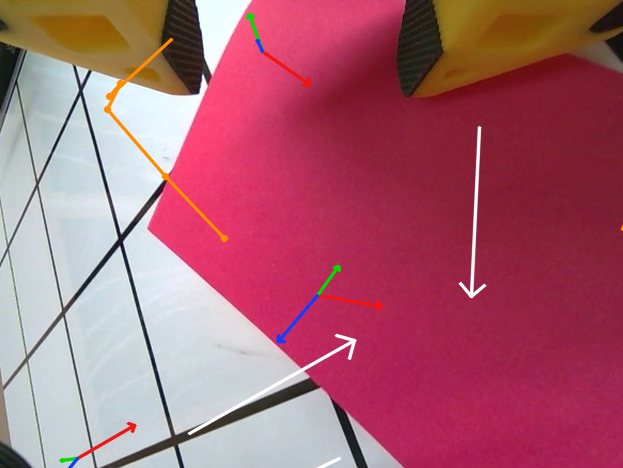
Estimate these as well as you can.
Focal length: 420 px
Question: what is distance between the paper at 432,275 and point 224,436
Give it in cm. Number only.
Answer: 10.8

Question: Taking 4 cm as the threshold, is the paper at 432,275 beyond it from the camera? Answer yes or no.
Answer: Yes.

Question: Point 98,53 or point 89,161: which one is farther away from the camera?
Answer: point 89,161

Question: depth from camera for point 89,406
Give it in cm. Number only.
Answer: 24.8

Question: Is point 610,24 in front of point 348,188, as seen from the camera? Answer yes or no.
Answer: Yes.

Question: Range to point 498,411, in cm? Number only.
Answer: 9.2

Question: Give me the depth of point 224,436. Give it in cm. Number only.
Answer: 16.0

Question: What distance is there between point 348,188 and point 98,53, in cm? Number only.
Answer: 6.8

